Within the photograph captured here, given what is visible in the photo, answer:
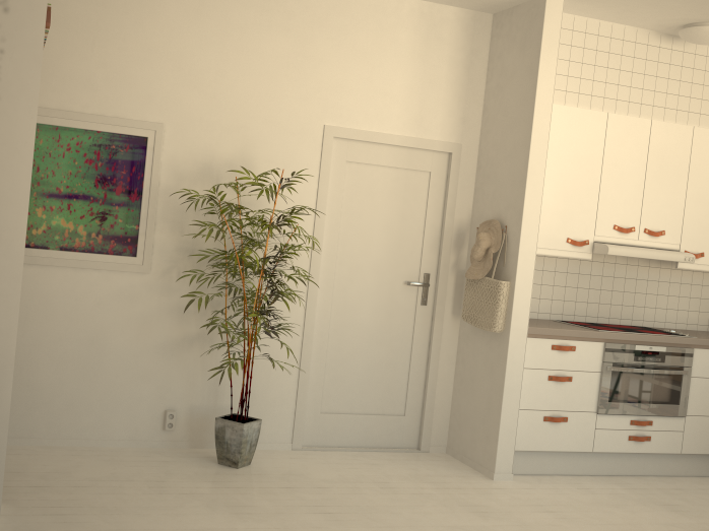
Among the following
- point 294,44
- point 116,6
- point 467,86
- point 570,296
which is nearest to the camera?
point 116,6

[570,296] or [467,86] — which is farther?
[570,296]

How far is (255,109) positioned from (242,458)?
6.74ft

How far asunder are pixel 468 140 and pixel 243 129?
4.98 ft

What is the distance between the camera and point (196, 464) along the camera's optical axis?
505 cm

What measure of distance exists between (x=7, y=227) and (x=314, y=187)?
2530 millimetres

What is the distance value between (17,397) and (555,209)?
136 inches

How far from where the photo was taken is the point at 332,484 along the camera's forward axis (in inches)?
196

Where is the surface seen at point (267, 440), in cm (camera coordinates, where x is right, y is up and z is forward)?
(-54, -108, 556)

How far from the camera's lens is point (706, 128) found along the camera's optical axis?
621 cm

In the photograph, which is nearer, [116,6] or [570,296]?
[116,6]

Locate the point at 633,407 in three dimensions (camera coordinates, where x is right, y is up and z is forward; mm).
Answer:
(1764, -902, 5854)

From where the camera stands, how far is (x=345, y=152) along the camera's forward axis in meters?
5.65

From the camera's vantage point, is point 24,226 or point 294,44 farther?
point 294,44

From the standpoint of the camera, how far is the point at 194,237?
5.15m

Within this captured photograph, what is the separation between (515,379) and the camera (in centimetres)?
547

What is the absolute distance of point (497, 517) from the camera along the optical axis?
4.74 meters

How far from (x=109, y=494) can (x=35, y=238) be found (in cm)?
153

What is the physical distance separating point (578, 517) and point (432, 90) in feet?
8.89

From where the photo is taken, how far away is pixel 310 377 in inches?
223

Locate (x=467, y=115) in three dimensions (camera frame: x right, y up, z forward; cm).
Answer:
(73, 98, 591)

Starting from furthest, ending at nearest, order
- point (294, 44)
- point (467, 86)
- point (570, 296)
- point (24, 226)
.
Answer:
point (570, 296)
point (467, 86)
point (294, 44)
point (24, 226)

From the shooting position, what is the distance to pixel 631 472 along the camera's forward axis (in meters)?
5.97
